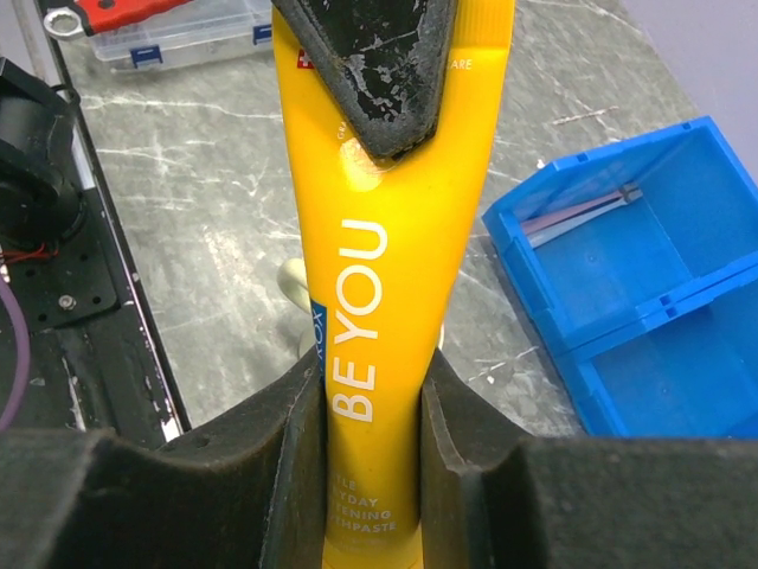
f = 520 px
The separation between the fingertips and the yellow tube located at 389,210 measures 63 millimeters.
